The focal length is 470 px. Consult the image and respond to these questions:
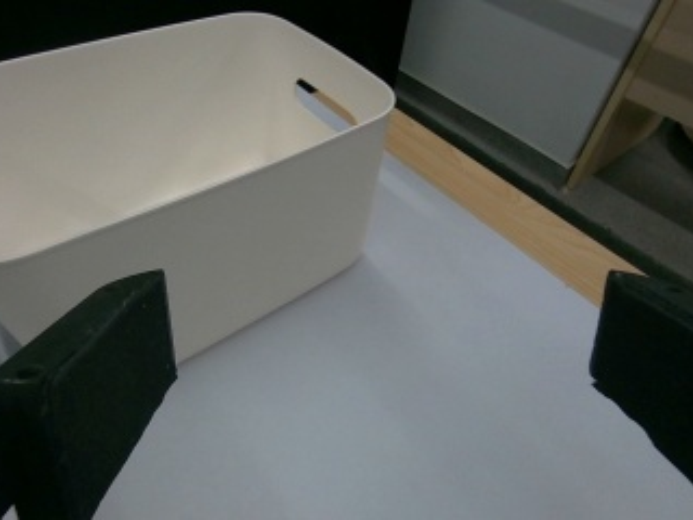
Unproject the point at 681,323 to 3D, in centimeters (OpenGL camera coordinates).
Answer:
(5.1, -1.0, -7.3)

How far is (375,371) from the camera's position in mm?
329

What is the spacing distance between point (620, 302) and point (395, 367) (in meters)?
0.258

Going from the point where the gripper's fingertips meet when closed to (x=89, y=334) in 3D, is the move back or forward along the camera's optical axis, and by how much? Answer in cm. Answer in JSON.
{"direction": "back", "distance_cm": 4.5}

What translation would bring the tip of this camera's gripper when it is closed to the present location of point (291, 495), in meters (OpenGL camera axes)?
(-0.039, -0.130, -0.159)

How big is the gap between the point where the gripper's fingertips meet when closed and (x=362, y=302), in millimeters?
259

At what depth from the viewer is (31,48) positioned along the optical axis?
805mm

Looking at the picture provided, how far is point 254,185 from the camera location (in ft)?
0.800

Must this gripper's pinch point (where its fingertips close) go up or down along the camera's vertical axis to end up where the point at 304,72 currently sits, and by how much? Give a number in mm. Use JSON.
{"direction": "up", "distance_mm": 155}

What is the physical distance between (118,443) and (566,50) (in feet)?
4.783

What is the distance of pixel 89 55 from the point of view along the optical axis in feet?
1.048

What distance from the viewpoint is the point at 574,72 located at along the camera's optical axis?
1.264 m

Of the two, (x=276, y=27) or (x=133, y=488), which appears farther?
(x=276, y=27)

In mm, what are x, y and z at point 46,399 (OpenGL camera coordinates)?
(-38, -18, -58)

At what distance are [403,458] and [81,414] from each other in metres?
0.257

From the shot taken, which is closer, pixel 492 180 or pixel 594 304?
pixel 594 304

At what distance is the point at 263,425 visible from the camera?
0.977ft

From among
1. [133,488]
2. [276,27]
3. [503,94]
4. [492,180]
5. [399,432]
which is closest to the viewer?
[133,488]

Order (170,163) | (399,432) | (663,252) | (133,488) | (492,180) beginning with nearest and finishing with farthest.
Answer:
(133,488) < (399,432) < (170,163) < (492,180) < (663,252)

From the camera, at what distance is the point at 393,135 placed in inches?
22.15

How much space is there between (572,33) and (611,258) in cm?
103.1

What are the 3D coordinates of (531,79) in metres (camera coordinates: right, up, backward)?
(0.531, 0.519, -1.351)

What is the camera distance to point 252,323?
0.348 meters

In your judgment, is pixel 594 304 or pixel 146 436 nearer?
pixel 146 436

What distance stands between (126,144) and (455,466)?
338mm

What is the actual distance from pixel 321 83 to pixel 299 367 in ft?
0.699

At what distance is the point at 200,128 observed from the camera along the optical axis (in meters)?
0.403
